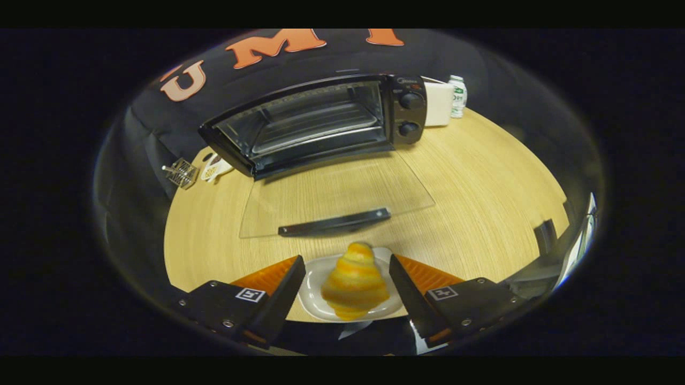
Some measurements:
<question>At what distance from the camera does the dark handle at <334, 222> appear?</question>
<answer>approx. 25 cm</answer>
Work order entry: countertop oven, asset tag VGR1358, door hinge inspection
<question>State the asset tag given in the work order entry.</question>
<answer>VGR1358</answer>
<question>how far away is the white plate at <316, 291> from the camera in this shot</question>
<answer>approx. 22 cm</answer>
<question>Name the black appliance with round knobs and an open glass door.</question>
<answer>A toaster oven</answer>
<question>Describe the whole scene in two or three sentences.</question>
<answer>A fisheye view shows a light wooden table with a black toaster oven whose glass door is open. In front of it, two gripper fingers are on either side of a pale dish holding a yellow, layered item. Large orange and pale letters hang on a dark backdrop behind the table.</answer>
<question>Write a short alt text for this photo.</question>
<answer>A gripper reaches toward a plate of yellow food in front of an open toaster oven on a wooden table.</answer>
